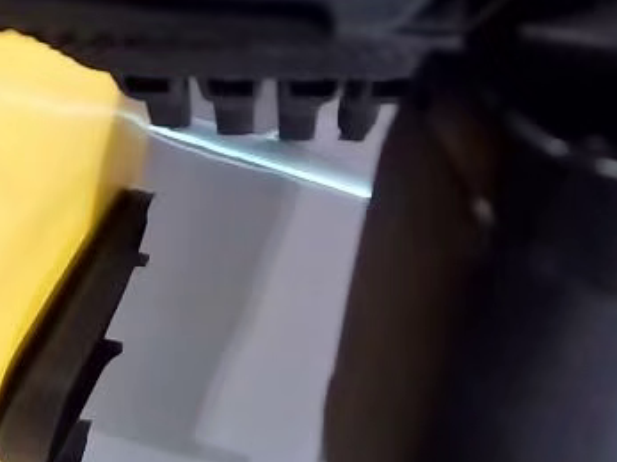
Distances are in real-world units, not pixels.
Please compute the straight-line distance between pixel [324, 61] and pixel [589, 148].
1.3 in
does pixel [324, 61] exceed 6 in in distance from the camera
no
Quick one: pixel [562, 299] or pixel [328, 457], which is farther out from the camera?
pixel [328, 457]
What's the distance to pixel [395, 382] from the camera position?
2.6 in
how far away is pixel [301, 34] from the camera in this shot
2.4 in
